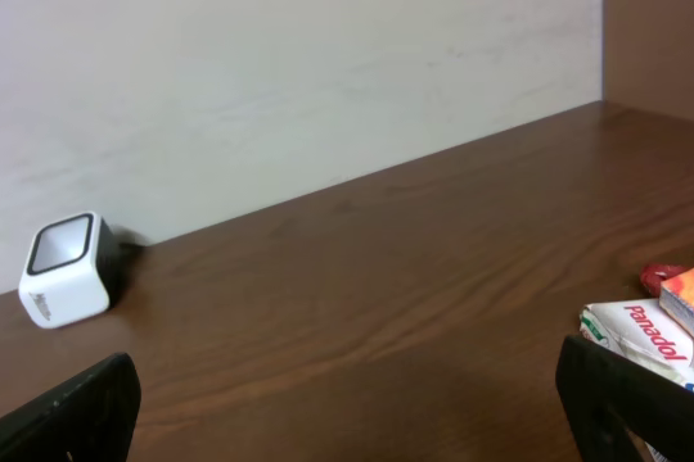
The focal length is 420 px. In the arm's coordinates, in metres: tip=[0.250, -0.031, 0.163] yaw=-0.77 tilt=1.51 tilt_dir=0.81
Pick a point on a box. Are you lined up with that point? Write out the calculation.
Box: at (662, 340)
Spot straight below the gripper: below the picture
Offset right in the picture ~ 0.159 m
Offset up in the picture ~ 0.114 m
Picture right, in the arm's axes = (cos(yaw), sin(yaw)) = (cos(-0.77), sin(-0.77)) = (0.718, -0.696)
Picture up, in the arm's axes = (-sin(yaw), cos(yaw)) = (0.696, 0.718)
Move = offset right * picture right + offset up * picture up = 0.159 * (0.718, -0.696) + 0.114 * (0.696, 0.718) = (0.194, -0.029) m
New position = tip + move = (0.250, -0.031) + (0.194, -0.029) = (0.444, -0.060) m
Length of the move = sqrt(0.194**2 + (-0.029)**2) = 0.196 m
Lined up (within 0.02 m)? 0.196 >= 0.02, so no
